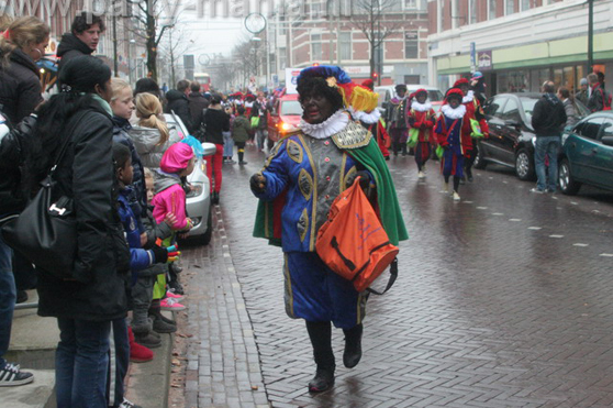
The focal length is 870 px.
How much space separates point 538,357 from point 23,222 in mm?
3680

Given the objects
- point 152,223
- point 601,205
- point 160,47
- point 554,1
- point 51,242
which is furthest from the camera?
point 160,47

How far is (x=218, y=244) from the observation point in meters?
10.9

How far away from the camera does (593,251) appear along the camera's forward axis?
9.81 meters

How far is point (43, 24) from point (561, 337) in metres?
4.17

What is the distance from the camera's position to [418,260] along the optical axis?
958 centimetres

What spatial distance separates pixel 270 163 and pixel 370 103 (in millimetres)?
3049

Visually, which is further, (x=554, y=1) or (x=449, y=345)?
(x=554, y=1)

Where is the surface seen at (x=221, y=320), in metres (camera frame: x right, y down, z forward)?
(-0.69, 0.94, 7.07)

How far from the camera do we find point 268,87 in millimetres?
72650

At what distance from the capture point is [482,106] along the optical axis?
21.2m

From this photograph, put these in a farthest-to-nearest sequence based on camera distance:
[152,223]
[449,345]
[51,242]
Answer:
[449,345], [152,223], [51,242]

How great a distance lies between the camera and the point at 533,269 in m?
8.85

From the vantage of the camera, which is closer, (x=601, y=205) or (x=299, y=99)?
(x=299, y=99)

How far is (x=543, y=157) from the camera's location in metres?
15.5

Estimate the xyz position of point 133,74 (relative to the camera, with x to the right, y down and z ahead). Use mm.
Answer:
(-12257, -9186, 62092)

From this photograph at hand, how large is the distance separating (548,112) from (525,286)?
24.9 feet

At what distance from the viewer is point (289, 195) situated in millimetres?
5288

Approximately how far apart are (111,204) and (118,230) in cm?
13

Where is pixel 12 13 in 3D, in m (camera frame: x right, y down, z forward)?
(-8.12, -5.26, 24.28)

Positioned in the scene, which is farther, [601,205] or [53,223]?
[601,205]

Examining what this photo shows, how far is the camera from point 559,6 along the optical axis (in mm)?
31748

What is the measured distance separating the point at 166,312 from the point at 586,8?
1029 inches
